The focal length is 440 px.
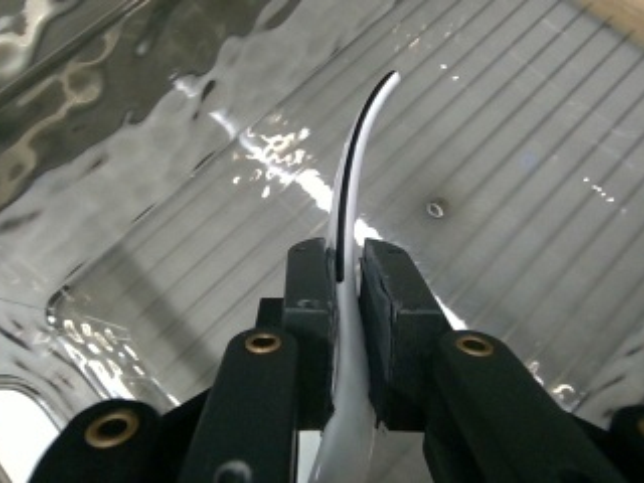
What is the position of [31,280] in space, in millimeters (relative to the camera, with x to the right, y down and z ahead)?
(-95, 13, 137)

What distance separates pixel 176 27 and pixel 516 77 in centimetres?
13.5

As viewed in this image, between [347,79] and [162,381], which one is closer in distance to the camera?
[162,381]

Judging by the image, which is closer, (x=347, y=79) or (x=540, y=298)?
(x=540, y=298)

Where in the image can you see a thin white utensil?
(355, 182)

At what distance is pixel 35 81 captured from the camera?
0.093 metres

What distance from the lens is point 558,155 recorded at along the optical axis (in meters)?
0.170

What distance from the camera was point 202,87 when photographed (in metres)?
0.136

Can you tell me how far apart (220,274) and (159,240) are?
2.7cm

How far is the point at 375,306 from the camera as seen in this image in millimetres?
82

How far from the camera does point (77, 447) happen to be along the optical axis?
0.162 feet

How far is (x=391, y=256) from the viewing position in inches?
3.51

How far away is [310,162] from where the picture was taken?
168 mm

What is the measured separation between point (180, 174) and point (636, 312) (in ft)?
0.548

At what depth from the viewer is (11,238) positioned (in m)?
0.118

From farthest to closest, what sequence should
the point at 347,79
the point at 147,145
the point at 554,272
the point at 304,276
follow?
1. the point at 347,79
2. the point at 554,272
3. the point at 147,145
4. the point at 304,276

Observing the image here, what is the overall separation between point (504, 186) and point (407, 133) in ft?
0.134

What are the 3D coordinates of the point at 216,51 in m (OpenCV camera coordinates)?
(-0.032, -0.057, 0.130)
